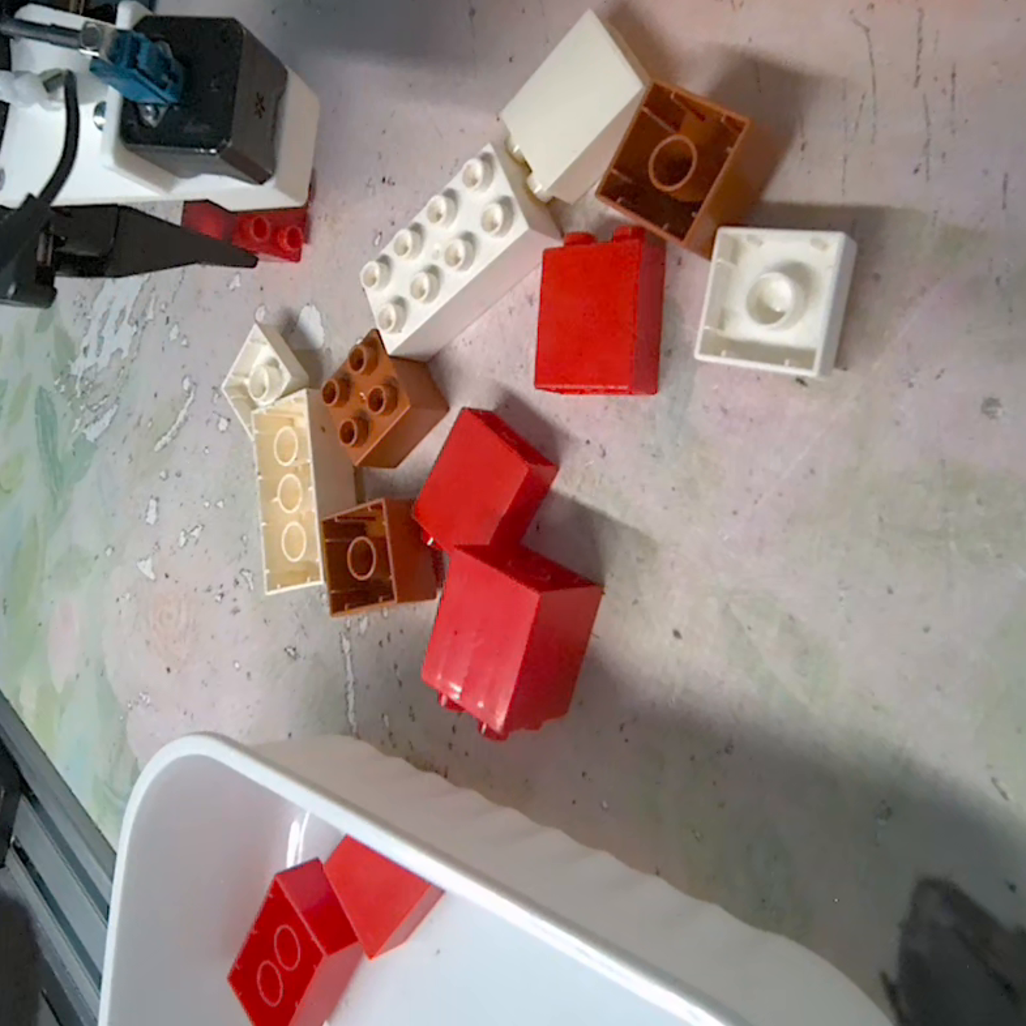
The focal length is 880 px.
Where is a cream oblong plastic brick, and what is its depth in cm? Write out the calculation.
Position in the image: (435, 277)
Edges: (379, 332), (526, 189)
Size in the image = √((526 - 379)² + (332 - 189)²) = 205 px
True size ≈ 6.5 cm
Depth = focal length × true size / size in the image = 880 × 6.5 / 205 = 27.9 cm
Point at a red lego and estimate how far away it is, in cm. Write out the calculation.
Position in the image: (601, 304)
Edges: (539, 307), (663, 314)
Size in the image = √((663 - 539)² + (314 - 307)²) = 124 px
True size ≈ 3.4 cm
Depth = focal length × true size / size in the image = 880 × 3.4 / 124 = 24.1 cm
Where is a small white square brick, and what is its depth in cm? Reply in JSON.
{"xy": [565, 119], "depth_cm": 25.7}
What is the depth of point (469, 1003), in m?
0.27
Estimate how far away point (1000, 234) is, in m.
0.20
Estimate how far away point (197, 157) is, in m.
0.25
